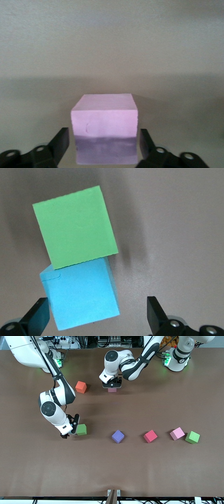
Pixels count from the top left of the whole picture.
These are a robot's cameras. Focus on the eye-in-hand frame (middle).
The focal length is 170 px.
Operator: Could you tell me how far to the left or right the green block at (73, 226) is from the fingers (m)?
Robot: 0.019m left
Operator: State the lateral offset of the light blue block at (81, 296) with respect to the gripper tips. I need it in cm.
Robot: 1.4cm left
